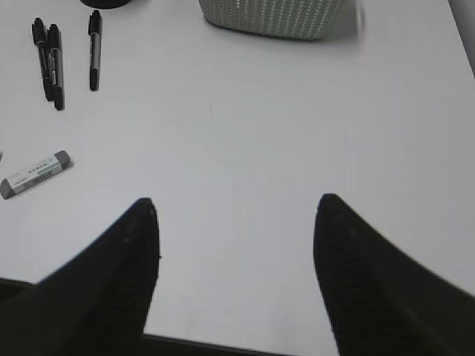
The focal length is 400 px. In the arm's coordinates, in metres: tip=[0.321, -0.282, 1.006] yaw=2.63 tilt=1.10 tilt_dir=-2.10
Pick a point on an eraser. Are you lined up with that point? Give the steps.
Eraser: at (50, 166)
Where the gripper would land if lowered straight down: below the image
Gap right in the image ~ -0.160 m
Gap up in the image ~ 0.160 m
Image right, in the arm's axes = (cos(yaw), sin(yaw)) = (cos(2.63), sin(2.63)) = (-0.872, 0.490)
Image up, in the arm's axes = (-sin(yaw), cos(yaw)) = (-0.490, -0.872)
Move = gap right * image right + gap up * image up = -0.160 * (-0.872, 0.490) + 0.160 * (-0.490, -0.872) = (0.061, -0.218) m
Target = tip + move = (0.321, -0.282) + (0.061, -0.218) = (0.382, -0.500) m
Length of the move = sqrt(0.061**2 + (-0.218)**2) = 0.226 m
Lined up (within 0.02 m)? 0.226 >= 0.02, so no
